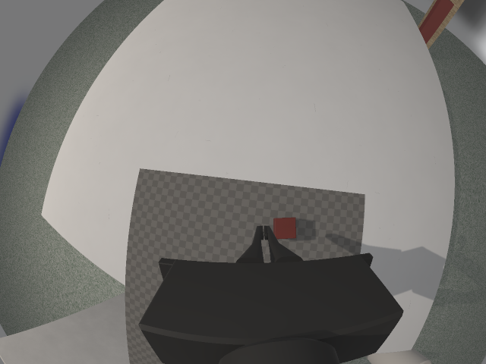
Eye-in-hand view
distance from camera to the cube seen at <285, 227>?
Looks like 20.8cm.

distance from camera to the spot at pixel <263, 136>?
Looks like 25.7cm.

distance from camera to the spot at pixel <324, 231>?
Looks like 22.6cm.

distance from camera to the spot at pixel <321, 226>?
Looks like 22.7cm.

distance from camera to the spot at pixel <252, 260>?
Looks like 10.2cm.

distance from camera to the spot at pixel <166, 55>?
Looks like 30.8cm.

